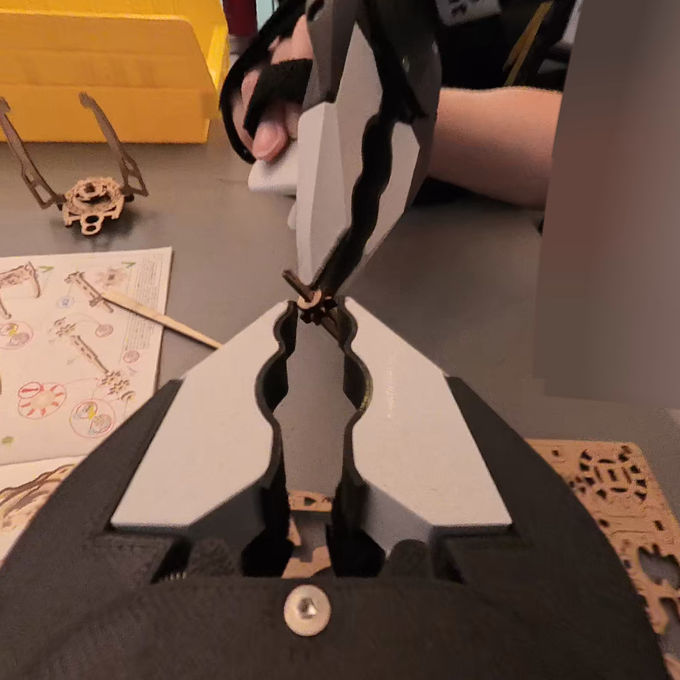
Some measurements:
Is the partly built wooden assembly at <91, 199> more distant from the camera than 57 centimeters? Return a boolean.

false

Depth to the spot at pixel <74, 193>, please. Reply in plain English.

28 centimeters from the camera.

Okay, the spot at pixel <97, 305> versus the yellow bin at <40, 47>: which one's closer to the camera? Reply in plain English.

The spot at pixel <97, 305> is closer to the camera.

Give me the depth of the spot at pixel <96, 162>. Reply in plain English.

Somewhere near 34 centimeters.

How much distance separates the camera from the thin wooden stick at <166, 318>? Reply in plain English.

Its depth is about 23 centimeters.

